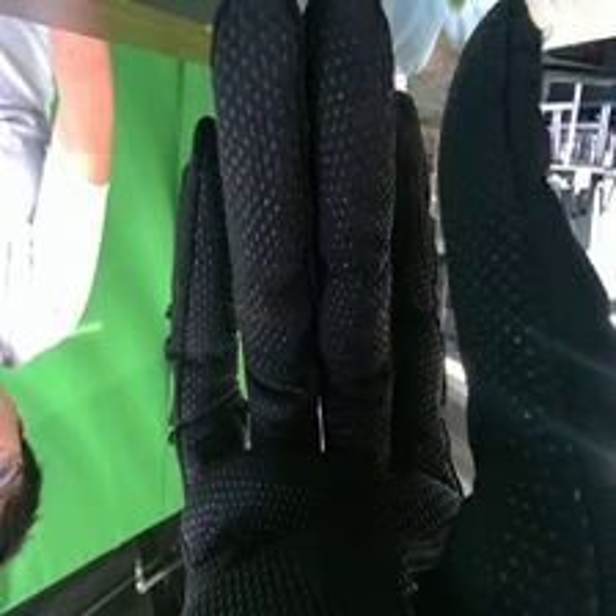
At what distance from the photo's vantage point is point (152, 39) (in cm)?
34.3

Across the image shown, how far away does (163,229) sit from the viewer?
4.115 ft

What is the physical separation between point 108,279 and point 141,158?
0.29m

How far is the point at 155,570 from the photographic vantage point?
8.054 feet

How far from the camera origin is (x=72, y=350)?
3.721 ft

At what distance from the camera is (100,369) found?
3.920 feet

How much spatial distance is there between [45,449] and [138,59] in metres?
0.87

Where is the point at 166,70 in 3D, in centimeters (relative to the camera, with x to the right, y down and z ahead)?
(-54.1, -49.6, 115.3)

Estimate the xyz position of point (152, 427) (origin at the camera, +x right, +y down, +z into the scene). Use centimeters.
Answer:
(-68.8, 29.8, 134.2)

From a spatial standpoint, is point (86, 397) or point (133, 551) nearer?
point (86, 397)

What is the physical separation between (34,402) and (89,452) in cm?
21.0

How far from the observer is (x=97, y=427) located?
1.22 meters

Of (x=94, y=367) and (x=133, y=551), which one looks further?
(x=133, y=551)

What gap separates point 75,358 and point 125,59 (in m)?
0.64

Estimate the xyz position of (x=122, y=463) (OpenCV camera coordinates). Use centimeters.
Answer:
(-79.4, 37.3, 129.8)

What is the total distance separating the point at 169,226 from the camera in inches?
49.76

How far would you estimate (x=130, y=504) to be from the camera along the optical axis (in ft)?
4.43

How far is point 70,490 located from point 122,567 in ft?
5.25

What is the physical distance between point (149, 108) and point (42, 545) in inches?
40.26

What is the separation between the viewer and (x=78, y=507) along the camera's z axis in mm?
1225
